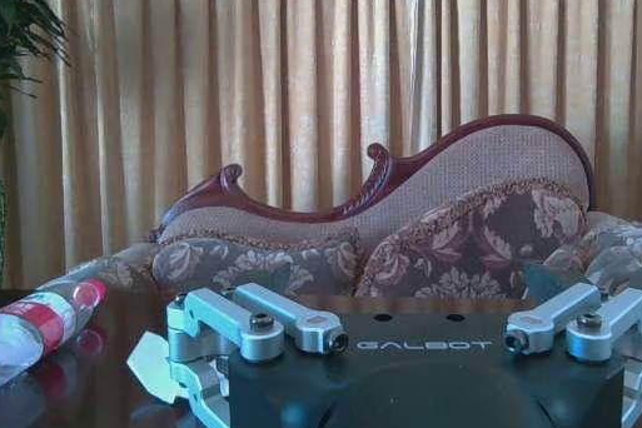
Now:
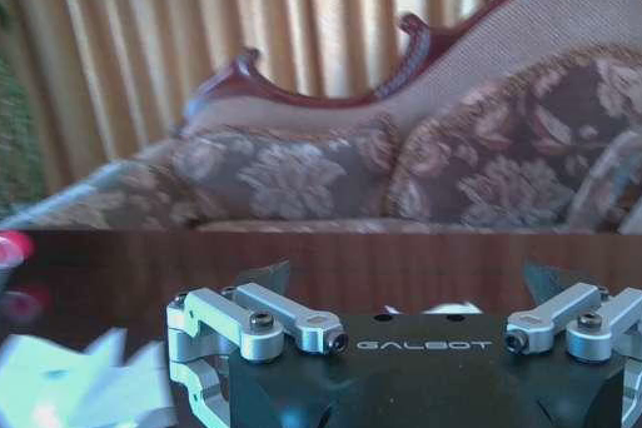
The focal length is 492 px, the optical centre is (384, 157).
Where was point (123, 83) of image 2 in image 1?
[96, 189]
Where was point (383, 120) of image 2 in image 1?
[350, 233]
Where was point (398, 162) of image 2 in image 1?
[363, 270]
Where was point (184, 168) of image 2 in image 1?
[161, 268]
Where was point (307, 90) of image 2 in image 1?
[278, 206]
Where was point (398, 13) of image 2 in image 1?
[364, 143]
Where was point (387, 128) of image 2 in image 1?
[353, 240]
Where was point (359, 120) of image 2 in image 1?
[328, 233]
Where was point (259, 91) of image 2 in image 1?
[236, 203]
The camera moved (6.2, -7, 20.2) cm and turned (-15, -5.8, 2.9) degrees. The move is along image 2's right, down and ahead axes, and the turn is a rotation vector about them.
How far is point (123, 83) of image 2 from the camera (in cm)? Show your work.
In image 1: (96, 189)
Lens distortion: small
With the camera's turn undone = (96, 189) rotated by (15, 5.8, -2.9) degrees = (155, 73)
Shift in x = 155 - 123 = 32 px
Pixels from centre = 155 - 384 = -229 px
Depth = (focal length * move right - pixels from centre * move ahead) / shift = (492 * 6.2 - (-229) * 20.2) / 32 = (3050.4 - (-4625.8)) / 32 = 7676.2 / 32 = 239.9 cm
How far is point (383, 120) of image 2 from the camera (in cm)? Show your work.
In image 1: (350, 233)
Lens distortion: small
With the camera's turn undone = (350, 233) rotated by (15, 5.8, -2.9) degrees = (401, 104)
Shift in x = 401 - 383 = 18 px
Pixels from centre = 401 - 384 = 17 px
Depth = (focal length * move right - pixels from centre * move ahead) / shift = (492 * 6.2 - 17 * 20.2) / 18 = (3050.4 - 343.4) / 18 = 2707 / 18 = 150.4 cm
